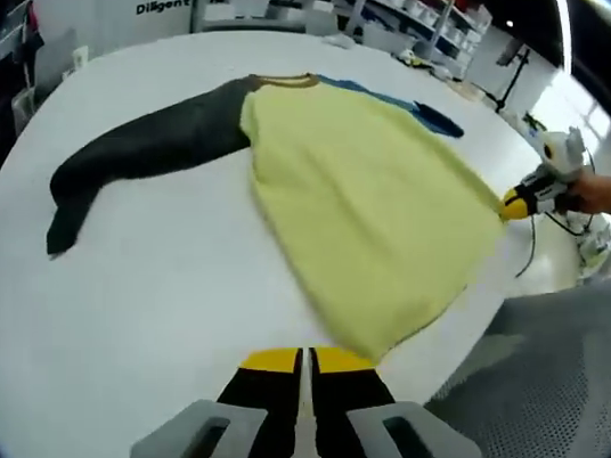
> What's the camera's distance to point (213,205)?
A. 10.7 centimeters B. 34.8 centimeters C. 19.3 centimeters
C.
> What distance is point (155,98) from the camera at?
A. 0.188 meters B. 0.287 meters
B.
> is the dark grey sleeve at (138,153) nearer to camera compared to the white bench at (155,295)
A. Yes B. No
B.
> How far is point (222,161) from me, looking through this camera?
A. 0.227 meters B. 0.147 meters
A.
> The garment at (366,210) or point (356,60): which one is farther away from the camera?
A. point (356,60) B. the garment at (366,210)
A.
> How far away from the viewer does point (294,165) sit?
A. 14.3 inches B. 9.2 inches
B.
